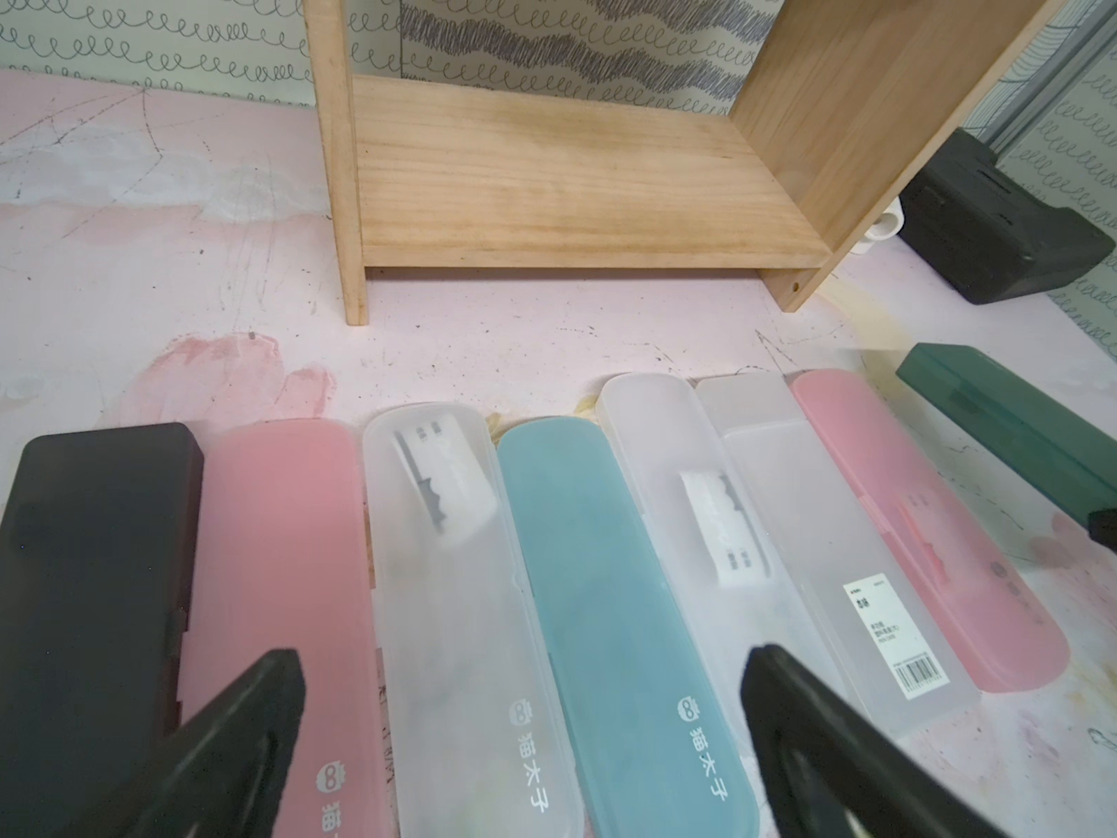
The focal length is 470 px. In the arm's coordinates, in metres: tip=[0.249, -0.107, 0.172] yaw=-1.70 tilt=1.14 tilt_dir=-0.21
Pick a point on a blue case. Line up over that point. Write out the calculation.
Blue case: at (664, 783)
Going straight down, the gripper lands at: (466, 740)
Offset right in the picture: about 0.089 m
Offset up in the picture: about -0.015 m
Picture right, in the arm's axes = (cos(yaw), sin(yaw)) = (cos(-1.70), sin(-1.70)) = (-0.129, -0.992)
Picture up, in the arm's axes = (-sin(yaw), cos(yaw)) = (0.992, -0.129)
Move = offset right * picture right + offset up * picture up = 0.089 * (-0.129, -0.992) + (-0.015) * (0.992, -0.129) = (-0.026, -0.086) m
Target = tip + move = (0.249, -0.107) + (-0.026, -0.086) = (0.223, -0.193) m
Length of the move = sqrt((-0.026)^2 + (-0.086)^2) = 0.090 m
Lined up already (within 0.02 m)? 0.090 >= 0.02, so no
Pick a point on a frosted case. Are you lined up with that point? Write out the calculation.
Frosted case: at (483, 758)
Going straight down, the gripper lands at: (466, 740)
Offset right in the picture: about 0.007 m
Offset up in the picture: about -0.006 m
Picture right, in the arm's axes = (cos(yaw), sin(yaw)) = (cos(-1.70), sin(-1.70)) = (-0.129, -0.992)
Picture up, in the arm's axes = (-sin(yaw), cos(yaw)) = (0.992, -0.129)
Move = offset right * picture right + offset up * picture up = 0.007 * (-0.129, -0.992) + (-0.006) * (0.992, -0.129) = (-0.007, -0.006) m
Target = tip + move = (0.249, -0.107) + (-0.007, -0.006) = (0.242, -0.113) m
Length of the move = sqrt((-0.007)^2 + (-0.006)^2) = 0.009 m
Lined up (within 0.02 m)? 0.009 < 0.02, so yes
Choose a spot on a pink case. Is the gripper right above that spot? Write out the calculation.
Pink case: at (1000, 626)
Going straight down, the gripper lands at: (466, 740)
Offset right in the picture: about 0.323 m
Offset up in the picture: about 0.058 m
Picture right, in the arm's axes = (cos(yaw), sin(yaw)) = (cos(-1.70), sin(-1.70)) = (-0.129, -0.992)
Picture up, in the arm's axes = (-sin(yaw), cos(yaw)) = (0.992, -0.129)
Move = offset right * picture right + offset up * picture up = 0.323 * (-0.129, -0.992) + 0.058 * (0.992, -0.129) = (0.016, -0.328) m
Target = tip + move = (0.249, -0.107) + (0.016, -0.328) = (0.265, -0.435) m
Length of the move = sqrt(0.016^2 + (-0.328)^2) = 0.328 m
Lined up (within 0.02 m)? 0.328 >= 0.02, so no
